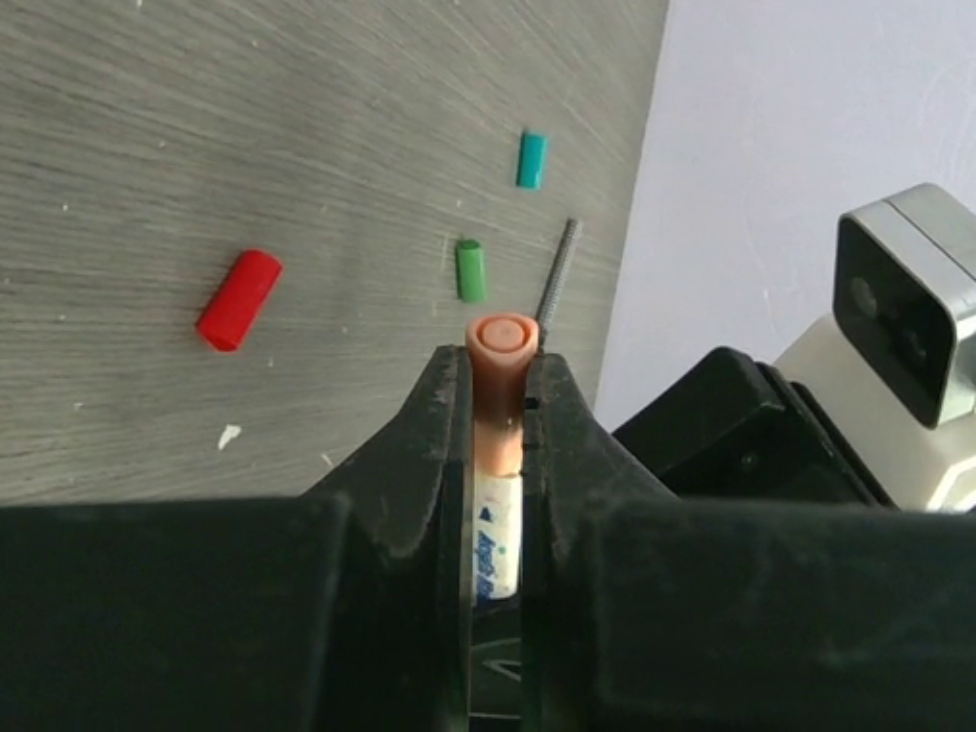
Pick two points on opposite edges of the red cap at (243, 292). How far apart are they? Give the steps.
Physical size ≈ 3.1 cm
Edges: (211, 345), (266, 255)
Size in pixels = sqrt((266 - 211)^2 + (345 - 255)^2) = 105 px
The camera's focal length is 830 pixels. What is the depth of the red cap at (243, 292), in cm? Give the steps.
Depth = focal length * physical size / size in pixels = 830 * 3.1 / 105 = 24.5 cm
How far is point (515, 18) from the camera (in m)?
0.42
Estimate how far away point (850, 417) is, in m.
0.20
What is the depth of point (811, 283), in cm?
71.7
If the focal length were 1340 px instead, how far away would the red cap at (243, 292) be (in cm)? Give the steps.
Depth = focal length * physical size / size in pixels = 1340 * 3.1 / 105 = 39.6 cm
